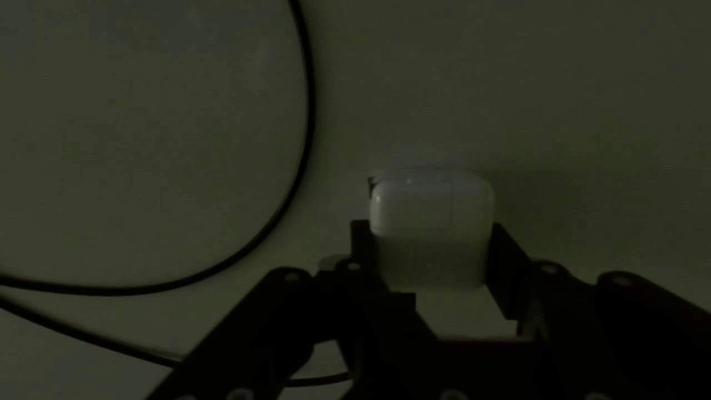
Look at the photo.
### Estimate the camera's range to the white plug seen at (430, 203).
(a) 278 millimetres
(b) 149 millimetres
b

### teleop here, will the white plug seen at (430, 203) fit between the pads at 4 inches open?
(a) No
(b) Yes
b

